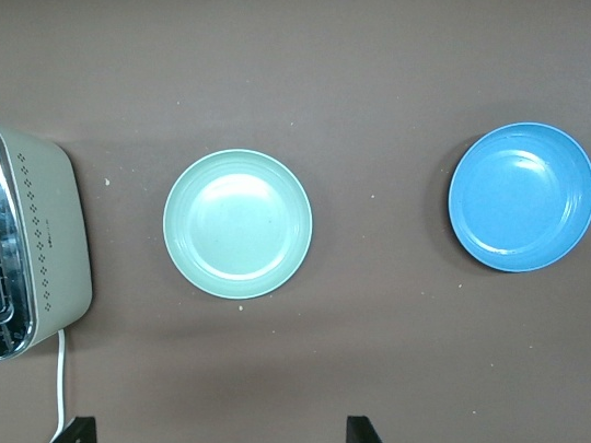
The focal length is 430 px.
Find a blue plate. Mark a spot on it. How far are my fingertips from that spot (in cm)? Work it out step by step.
Where the fingertips would meet: pixel (223, 425), depth ≈ 16.4 cm
Blue plate: pixel (522, 186), depth ≈ 57.6 cm
Forward = object depth - fingertip depth = 57.6 - 16.4 = 41.2 cm
Right of the fingertips ≈ 38.4 cm
Down from the fingertips ≈ -17.0 cm
Straight-line distance = √(forward² + right² + down²) = √(41.2² + 38.4² + (-17.0)²) = 58.8 cm
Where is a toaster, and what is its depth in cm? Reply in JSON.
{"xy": [19, 173], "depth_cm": 42.6}
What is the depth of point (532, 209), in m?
0.579
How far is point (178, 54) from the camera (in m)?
0.563
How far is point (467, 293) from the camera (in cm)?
60.0
